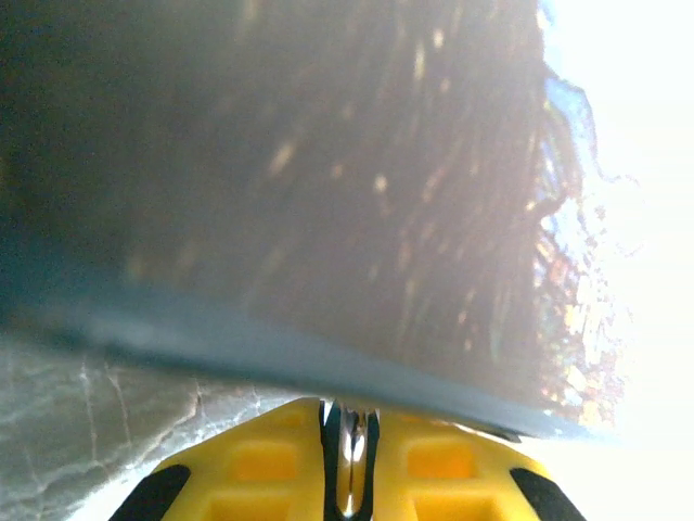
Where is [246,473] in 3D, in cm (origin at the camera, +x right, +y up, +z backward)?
(-1.6, -3.6, -7.1)

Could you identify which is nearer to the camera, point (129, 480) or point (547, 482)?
point (547, 482)

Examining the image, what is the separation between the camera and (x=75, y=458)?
8.1 centimetres

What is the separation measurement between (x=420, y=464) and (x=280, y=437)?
24mm

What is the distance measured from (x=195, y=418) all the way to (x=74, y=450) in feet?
0.082

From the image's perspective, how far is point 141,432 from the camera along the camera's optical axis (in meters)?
0.090

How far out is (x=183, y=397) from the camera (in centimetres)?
9.6

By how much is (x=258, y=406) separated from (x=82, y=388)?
4.4 cm

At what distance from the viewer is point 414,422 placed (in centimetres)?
7.8

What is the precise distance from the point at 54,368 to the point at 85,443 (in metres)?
0.017

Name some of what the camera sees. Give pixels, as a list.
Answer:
- padlock [348, 456]

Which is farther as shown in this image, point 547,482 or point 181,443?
point 181,443

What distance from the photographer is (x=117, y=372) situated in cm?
8.5

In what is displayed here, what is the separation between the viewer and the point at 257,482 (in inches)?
2.37

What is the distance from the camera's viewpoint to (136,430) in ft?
0.291

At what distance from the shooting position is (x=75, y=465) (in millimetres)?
81

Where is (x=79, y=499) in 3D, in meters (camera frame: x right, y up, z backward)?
(-0.051, -0.046, -0.082)
